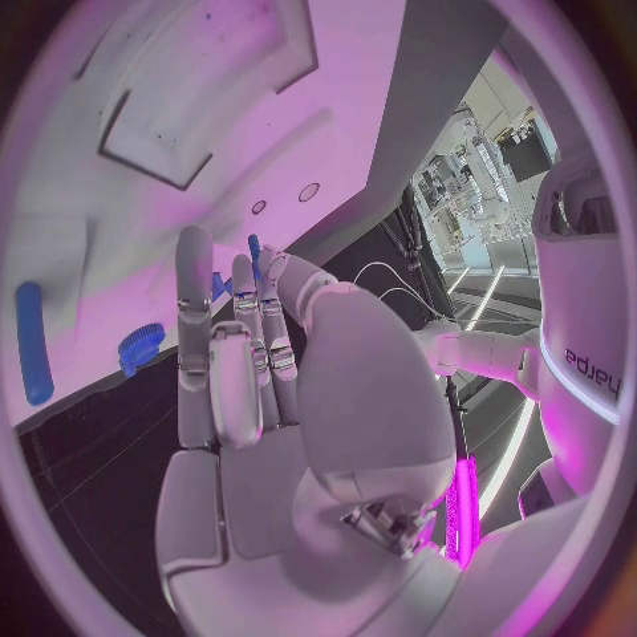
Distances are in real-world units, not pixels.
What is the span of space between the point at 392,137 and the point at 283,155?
128 millimetres

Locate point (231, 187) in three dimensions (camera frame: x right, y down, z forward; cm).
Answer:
(-4.9, -6.3, 9.2)

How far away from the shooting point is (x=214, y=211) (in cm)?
9.9

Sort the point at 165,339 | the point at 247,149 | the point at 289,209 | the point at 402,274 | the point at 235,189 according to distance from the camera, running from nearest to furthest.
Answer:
the point at 247,149 < the point at 235,189 < the point at 289,209 < the point at 165,339 < the point at 402,274

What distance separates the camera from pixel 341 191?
7.66 inches

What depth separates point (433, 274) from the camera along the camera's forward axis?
131.6 cm

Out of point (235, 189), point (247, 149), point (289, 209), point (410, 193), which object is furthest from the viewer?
point (410, 193)

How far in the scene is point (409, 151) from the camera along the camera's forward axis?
18.7 cm

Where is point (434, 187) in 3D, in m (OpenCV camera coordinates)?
(2.100, -1.788, 2.336)

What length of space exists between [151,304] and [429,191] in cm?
357.7

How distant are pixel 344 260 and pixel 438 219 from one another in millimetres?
3246

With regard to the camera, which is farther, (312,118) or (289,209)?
(289,209)

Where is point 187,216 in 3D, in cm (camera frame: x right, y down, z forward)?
(-7.6, -4.9, 8.7)

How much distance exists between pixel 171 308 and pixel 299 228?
172 millimetres

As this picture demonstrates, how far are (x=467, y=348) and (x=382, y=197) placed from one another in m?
0.352

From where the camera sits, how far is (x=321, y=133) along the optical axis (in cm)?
9.4

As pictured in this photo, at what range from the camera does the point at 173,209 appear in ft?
0.243

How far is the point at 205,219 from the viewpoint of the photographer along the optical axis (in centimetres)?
9.9

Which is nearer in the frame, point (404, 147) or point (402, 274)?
point (404, 147)

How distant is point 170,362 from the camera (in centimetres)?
66.3

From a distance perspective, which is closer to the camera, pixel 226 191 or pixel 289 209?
pixel 226 191

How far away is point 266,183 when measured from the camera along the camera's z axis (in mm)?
108

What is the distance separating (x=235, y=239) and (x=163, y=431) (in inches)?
31.92
